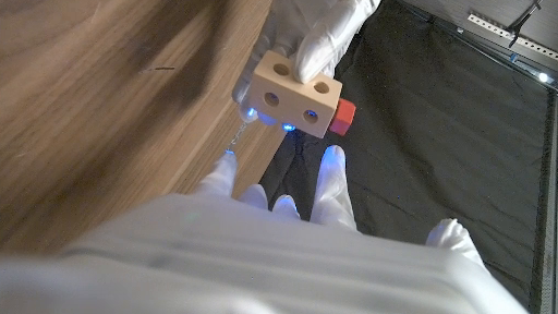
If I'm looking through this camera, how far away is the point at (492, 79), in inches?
33.6 in
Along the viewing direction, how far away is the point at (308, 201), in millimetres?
653 mm
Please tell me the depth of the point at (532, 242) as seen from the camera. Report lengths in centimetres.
61.7 cm
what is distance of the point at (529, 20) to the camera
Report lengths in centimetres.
155.6 cm
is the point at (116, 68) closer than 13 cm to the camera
nope
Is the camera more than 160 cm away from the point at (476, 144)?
nope
